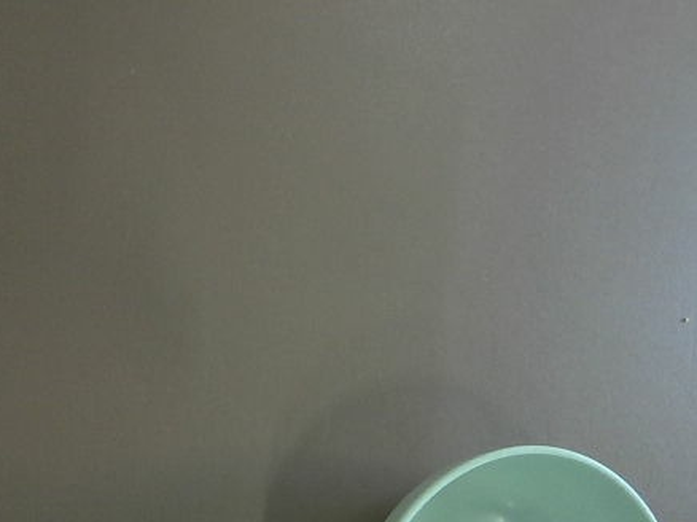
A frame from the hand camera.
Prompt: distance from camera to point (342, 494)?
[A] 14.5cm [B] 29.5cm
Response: B

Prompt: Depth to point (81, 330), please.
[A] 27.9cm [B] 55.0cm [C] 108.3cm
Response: A

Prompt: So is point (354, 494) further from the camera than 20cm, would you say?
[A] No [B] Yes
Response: B

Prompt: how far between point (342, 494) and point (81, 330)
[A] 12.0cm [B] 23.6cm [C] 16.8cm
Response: A

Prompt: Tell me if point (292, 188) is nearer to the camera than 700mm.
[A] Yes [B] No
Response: A

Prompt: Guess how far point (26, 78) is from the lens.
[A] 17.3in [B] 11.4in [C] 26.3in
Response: B

